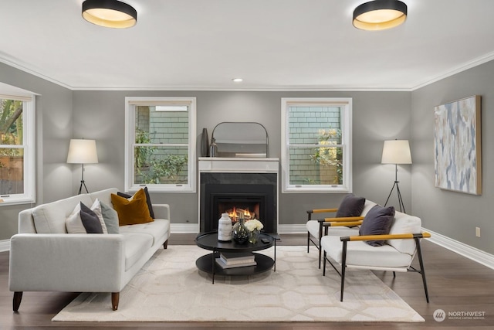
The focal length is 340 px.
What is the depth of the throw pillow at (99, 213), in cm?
322.9
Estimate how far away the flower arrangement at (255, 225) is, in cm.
351.6
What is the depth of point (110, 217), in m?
3.336
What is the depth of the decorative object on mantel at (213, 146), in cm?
570.3
